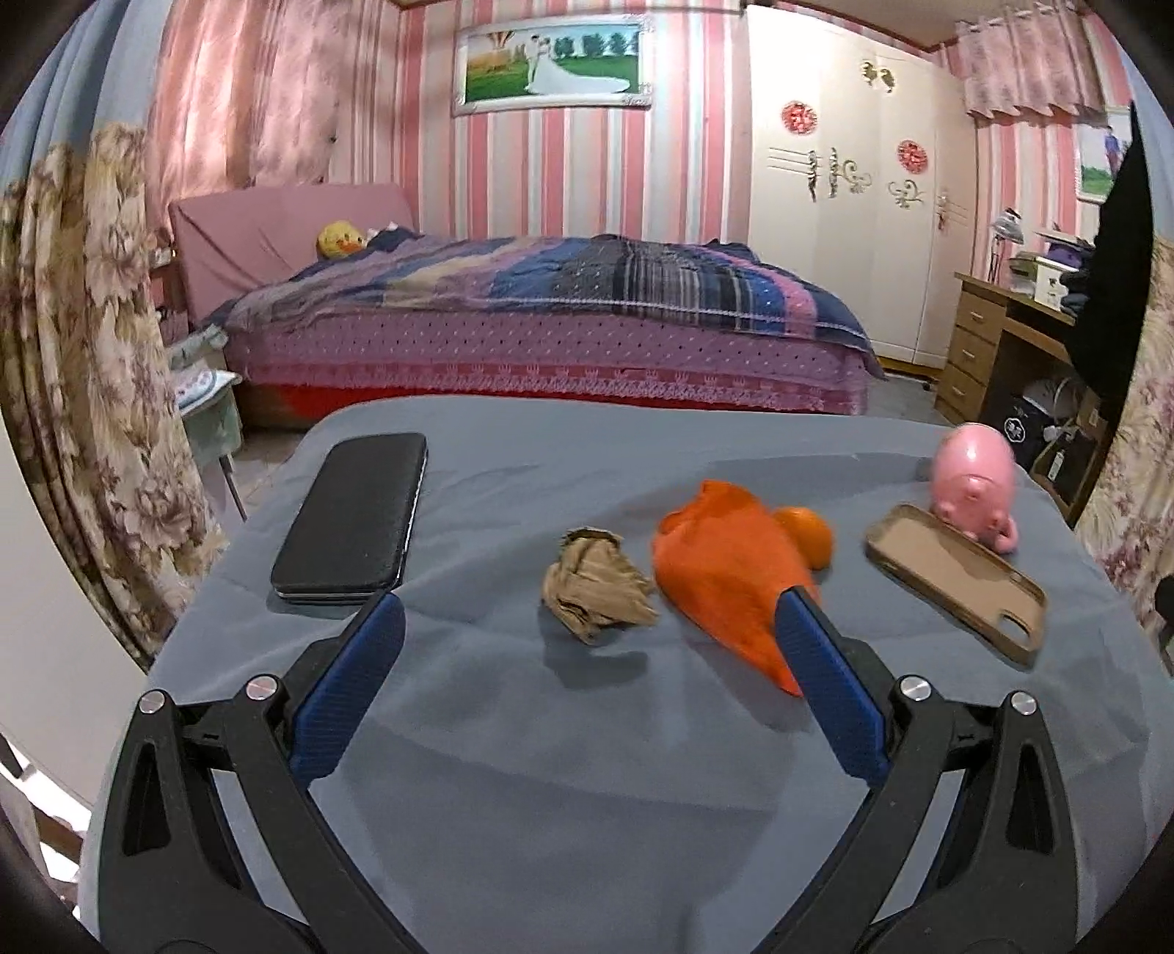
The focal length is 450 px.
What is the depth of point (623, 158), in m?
2.460
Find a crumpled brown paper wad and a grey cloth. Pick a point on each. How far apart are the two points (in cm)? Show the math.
Crumpled brown paper wad: pixel (596, 588), depth ≈ 19.0 cm
Grey cloth: pixel (588, 808), depth ≈ 13.2 cm
Gap in the image plane ≈ 7.3 cm
Depth gap = 19.0 - 13.2 = 5.8 cm
Distance = √(gap in the image plane² + depth gap²) = √(7.3² + 5.8²) = 9.3 cm
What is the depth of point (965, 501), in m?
0.233
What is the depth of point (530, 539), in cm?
24.3
